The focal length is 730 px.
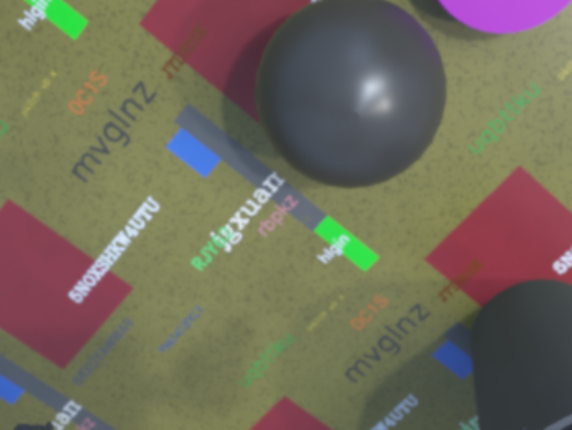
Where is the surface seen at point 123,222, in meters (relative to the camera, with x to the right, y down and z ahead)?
(-0.069, 0.003, 0.316)

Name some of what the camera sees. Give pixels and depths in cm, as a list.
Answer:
- ball (351, 90): 22.3 cm

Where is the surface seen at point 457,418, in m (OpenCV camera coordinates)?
(0.082, 0.098, 0.346)

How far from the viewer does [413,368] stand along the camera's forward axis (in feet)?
1.104

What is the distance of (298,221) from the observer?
312 millimetres

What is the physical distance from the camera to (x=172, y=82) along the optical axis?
29.2 cm

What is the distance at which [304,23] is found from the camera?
0.769ft

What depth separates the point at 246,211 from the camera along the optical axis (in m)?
0.311

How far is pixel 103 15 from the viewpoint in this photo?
284 millimetres

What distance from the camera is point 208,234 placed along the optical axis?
0.316 metres

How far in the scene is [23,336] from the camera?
0.340m
